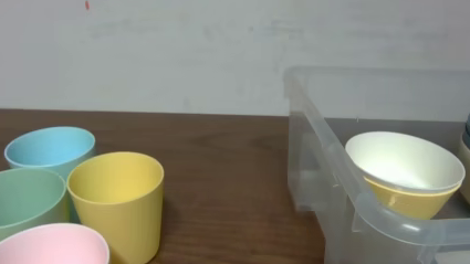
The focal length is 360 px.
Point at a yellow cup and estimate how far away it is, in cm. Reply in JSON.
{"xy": [116, 181], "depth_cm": 33.3}
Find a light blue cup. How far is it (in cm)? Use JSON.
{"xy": [52, 148], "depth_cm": 35.9}
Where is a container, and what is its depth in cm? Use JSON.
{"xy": [388, 249], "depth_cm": 18.8}
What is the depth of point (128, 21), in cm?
53.0
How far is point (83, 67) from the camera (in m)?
0.568
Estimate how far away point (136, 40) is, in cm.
54.4
